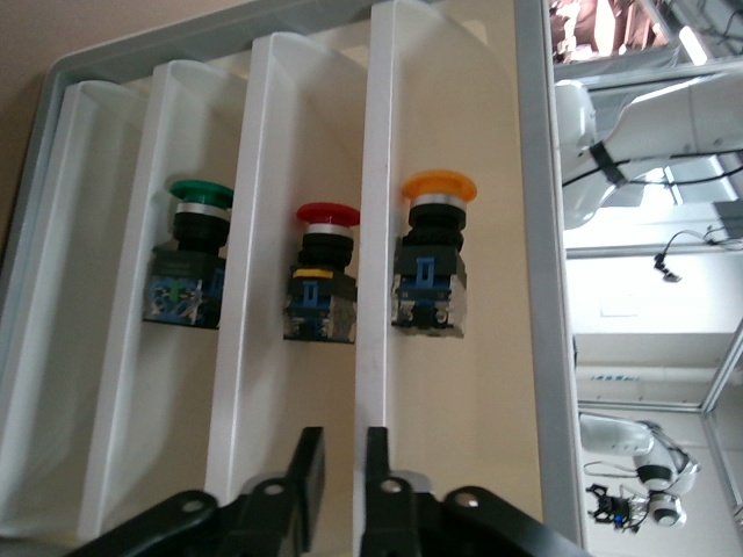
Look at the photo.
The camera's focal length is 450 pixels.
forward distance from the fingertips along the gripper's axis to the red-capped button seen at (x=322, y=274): 7.9 cm
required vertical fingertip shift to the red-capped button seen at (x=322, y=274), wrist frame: up by 6.0 cm
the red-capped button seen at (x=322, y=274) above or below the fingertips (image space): above
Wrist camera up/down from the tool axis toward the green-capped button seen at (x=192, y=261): up
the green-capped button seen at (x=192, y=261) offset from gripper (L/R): left by 8.5 cm
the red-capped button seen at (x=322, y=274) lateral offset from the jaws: left by 1.8 cm
